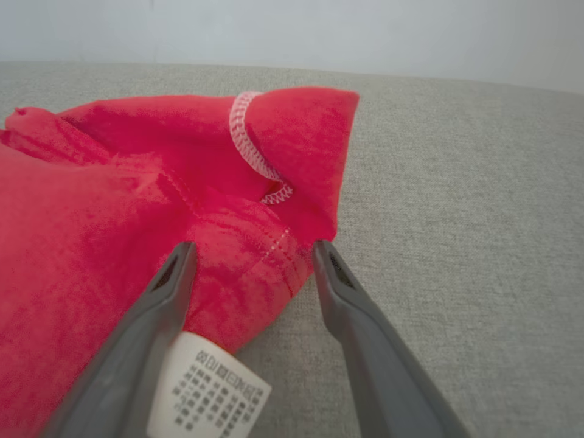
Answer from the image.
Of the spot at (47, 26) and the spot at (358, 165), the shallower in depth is the spot at (358, 165).
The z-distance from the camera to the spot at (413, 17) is 34.9 centimeters.
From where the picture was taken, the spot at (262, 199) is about 12.8 centimeters away.
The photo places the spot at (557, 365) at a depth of 11.4 centimeters.
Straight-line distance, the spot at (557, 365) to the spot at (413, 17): 36.4 centimeters.
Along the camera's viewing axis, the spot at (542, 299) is 13.1 centimeters out.
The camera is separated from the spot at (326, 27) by 35.7 centimeters.
